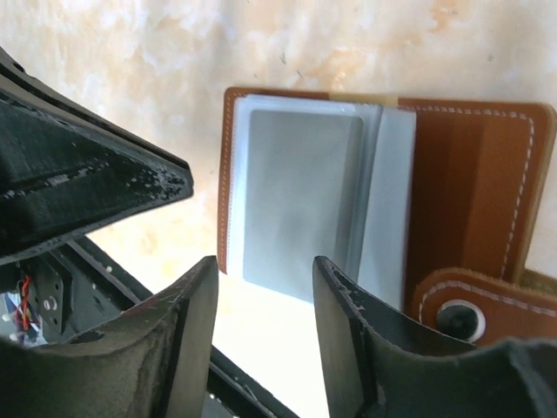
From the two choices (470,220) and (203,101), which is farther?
(203,101)

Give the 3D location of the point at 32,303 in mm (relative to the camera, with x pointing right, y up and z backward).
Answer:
(-258, -99, -387)

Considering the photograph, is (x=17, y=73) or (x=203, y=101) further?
(x=203, y=101)

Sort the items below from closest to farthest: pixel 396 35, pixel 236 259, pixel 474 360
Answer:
pixel 474 360 < pixel 396 35 < pixel 236 259

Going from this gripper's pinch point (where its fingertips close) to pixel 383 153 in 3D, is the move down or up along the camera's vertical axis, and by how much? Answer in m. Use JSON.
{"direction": "up", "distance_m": 0.043}

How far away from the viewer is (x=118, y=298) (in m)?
0.31

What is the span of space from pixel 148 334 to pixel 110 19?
0.25m

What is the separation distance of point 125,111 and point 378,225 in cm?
19.3

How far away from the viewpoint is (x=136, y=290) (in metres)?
0.30

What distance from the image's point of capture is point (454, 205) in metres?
0.14

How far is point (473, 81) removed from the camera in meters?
0.13

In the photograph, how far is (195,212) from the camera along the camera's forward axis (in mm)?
231

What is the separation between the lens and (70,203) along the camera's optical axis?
148 millimetres

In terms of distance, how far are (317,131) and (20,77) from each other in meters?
0.12

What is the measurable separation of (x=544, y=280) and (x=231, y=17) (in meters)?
0.18

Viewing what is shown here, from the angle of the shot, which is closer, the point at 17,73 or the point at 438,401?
the point at 438,401

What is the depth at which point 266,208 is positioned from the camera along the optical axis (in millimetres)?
180

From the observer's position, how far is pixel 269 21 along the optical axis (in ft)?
0.59

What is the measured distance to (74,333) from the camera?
0.35 metres

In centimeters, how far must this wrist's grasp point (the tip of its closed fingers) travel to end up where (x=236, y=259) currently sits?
5.4

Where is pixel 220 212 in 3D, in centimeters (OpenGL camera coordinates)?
(-3.2, -0.2, -20.9)

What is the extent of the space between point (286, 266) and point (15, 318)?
0.41 meters

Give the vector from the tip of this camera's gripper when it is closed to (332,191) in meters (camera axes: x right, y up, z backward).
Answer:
(0.028, 0.029, -0.009)

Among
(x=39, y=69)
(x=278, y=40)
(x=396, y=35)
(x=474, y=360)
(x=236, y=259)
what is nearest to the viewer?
(x=474, y=360)

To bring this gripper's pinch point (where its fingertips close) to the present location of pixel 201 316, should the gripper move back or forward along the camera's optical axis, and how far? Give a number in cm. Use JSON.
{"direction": "back", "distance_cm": 3.6}

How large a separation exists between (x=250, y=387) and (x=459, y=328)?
15.0 centimetres

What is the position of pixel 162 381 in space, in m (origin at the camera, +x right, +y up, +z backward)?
(-0.023, -0.034, -0.074)
